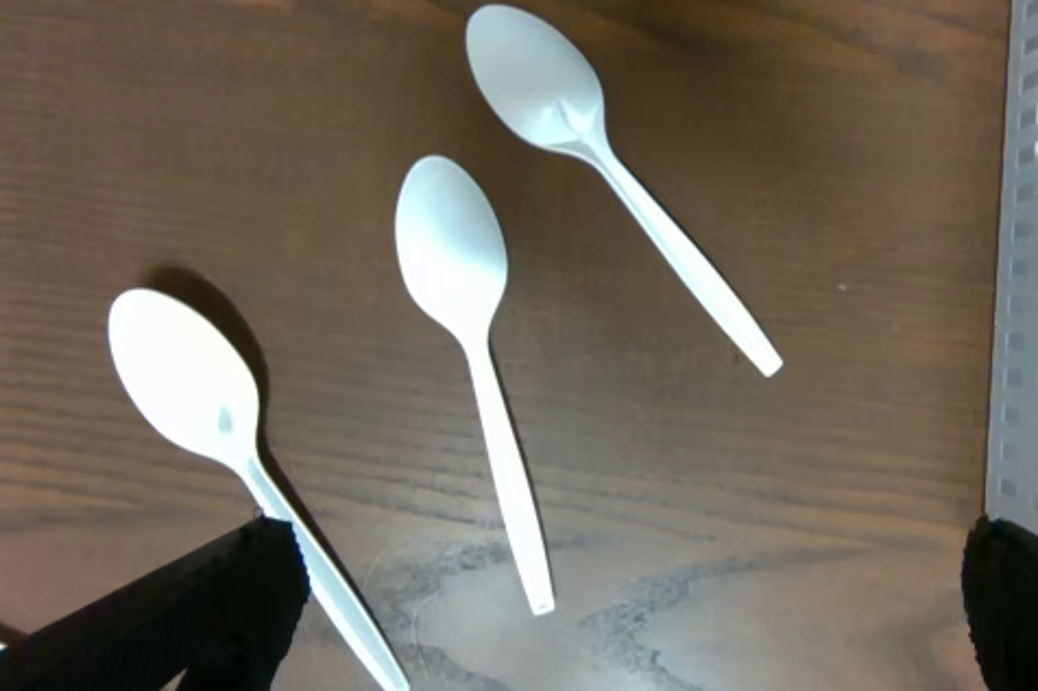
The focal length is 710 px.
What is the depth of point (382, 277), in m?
0.25
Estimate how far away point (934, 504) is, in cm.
27.0
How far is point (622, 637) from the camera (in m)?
0.26
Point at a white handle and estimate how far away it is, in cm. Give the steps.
Location: (500, 441)
Edge pixels: (477, 343), (544, 613)
Size in the image = √((544 − 477)² + (613 − 343)²) = 278 px
Actual size ≈ 10.2 cm
Depth = focal length × actual size ÷ size in the image = 710 × 10.2 ÷ 278 = 26.1 cm
